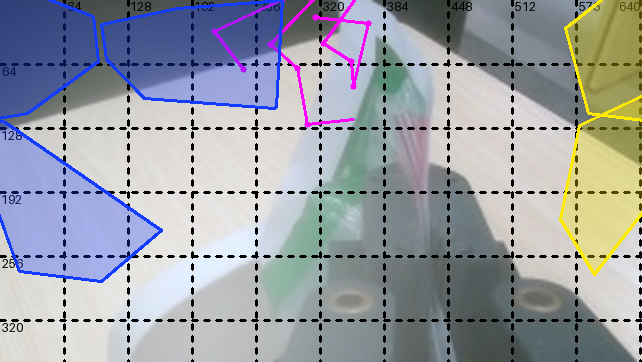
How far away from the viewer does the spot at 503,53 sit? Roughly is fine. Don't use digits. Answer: Two thousand sixty-three millimetres
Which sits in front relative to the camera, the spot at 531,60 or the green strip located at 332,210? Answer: The green strip located at 332,210
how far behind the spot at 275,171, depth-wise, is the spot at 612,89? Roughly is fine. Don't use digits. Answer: One thousand four hundred sixty millimetres
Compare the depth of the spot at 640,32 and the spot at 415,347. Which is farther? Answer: The spot at 640,32
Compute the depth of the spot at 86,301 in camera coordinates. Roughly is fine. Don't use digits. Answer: Three hundred forty-eight millimetres
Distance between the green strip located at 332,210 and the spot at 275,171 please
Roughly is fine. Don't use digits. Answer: Three hundred twenty-five millimetres
